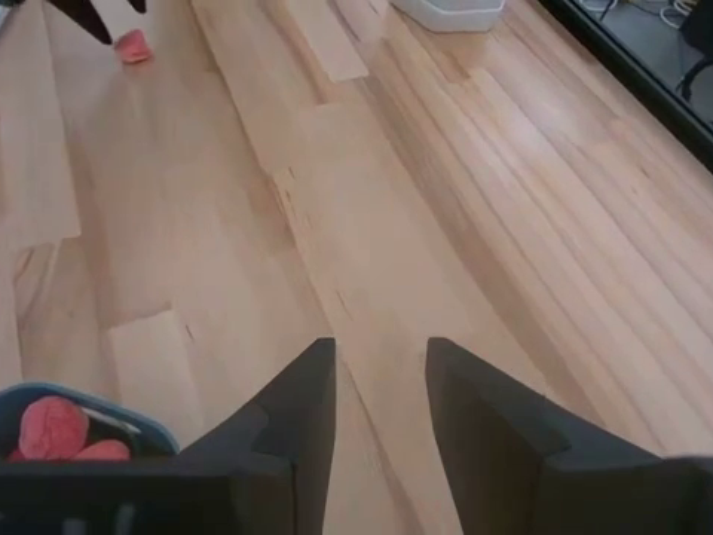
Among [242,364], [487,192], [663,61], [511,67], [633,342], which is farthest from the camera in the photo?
[663,61]

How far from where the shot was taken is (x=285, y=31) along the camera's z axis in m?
0.48

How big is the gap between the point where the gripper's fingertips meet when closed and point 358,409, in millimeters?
199

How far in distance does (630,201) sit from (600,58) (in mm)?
198

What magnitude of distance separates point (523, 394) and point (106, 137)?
0.40 meters

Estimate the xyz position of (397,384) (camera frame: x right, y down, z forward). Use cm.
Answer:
(2.6, 7.4, 30.7)

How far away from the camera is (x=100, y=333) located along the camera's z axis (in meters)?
0.30

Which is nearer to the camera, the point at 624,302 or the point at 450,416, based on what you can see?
the point at 450,416

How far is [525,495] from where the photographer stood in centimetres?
6.3

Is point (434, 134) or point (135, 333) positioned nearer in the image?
point (135, 333)

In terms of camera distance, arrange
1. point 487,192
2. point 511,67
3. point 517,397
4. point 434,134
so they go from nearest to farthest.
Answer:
point 517,397
point 487,192
point 434,134
point 511,67

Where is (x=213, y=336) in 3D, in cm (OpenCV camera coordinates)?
(-9.2, 4.5, 30.8)

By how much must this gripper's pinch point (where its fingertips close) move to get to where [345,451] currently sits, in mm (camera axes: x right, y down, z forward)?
(-14, 89, 172)

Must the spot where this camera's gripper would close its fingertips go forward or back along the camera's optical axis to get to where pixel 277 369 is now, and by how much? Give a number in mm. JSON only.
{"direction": "forward", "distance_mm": 193}

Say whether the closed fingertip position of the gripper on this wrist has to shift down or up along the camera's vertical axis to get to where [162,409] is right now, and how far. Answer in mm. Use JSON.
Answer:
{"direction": "down", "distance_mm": 65}

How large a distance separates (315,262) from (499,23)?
38.2cm

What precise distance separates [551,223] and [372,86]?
0.21 metres

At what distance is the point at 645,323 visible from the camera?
13.99 inches

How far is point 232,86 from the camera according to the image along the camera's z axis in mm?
433

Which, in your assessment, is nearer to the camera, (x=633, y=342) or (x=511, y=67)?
(x=633, y=342)

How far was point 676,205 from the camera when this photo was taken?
423mm

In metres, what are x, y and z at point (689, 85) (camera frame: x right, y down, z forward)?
(1.295, -0.707, 1.896)

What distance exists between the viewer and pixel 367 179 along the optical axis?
395 millimetres

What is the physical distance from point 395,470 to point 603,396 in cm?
15.0

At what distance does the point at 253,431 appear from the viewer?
0.06 meters

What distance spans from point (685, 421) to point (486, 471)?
32.0 centimetres

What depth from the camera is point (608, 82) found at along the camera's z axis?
1.658 ft
